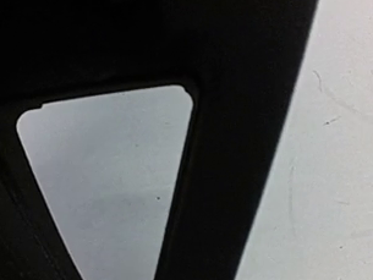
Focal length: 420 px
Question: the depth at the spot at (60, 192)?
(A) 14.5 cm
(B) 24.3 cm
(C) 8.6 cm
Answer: B

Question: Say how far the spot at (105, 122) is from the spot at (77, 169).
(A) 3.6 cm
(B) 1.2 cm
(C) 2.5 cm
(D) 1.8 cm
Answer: A

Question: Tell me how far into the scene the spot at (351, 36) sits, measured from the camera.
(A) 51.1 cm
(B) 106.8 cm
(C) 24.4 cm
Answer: C

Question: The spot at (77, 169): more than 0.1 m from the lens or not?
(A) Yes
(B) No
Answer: A

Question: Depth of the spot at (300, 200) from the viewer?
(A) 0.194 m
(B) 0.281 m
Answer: A

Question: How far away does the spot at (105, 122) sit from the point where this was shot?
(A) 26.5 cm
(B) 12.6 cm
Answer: A

